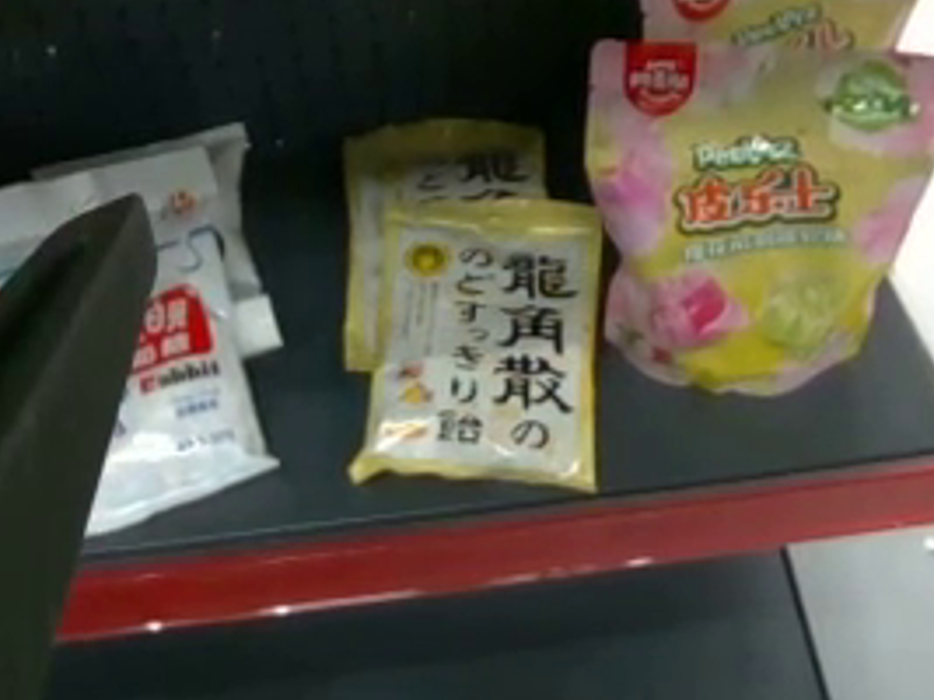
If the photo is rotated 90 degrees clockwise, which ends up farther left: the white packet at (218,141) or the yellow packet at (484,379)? The yellow packet.
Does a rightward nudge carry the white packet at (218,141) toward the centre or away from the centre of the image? Toward the centre.
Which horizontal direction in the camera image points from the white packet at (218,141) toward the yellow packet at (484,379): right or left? Right.
